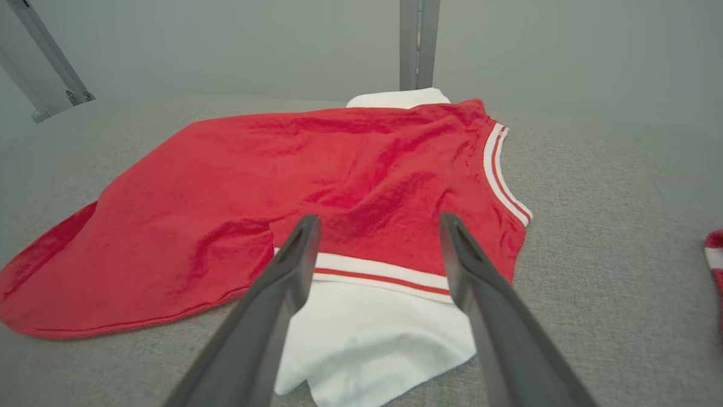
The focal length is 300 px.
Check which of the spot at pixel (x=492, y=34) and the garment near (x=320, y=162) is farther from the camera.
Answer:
spot at pixel (x=492, y=34)
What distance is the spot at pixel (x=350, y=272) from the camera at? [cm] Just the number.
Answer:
20.9
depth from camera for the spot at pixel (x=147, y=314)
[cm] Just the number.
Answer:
20.7
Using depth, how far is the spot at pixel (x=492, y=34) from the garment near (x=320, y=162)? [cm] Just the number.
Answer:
49.0
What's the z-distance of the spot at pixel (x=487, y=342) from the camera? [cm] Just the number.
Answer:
6.8
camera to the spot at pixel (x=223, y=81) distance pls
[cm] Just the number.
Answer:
77.5
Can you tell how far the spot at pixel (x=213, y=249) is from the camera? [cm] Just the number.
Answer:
23.0
